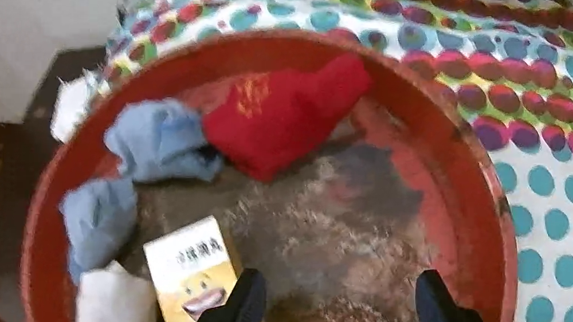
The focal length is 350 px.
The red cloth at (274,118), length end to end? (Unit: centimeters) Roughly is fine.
I make the red cloth at (274,118) about 10cm.
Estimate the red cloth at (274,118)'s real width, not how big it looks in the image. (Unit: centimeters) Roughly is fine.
Just about 6cm.
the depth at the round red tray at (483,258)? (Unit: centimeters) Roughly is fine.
20cm from the camera.
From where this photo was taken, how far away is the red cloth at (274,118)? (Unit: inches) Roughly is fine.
It's about 8in away.
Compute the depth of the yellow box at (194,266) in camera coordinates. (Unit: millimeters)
The yellow box at (194,266) sits about 183mm away.
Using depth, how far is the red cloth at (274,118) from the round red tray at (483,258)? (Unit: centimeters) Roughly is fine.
I get 15cm.
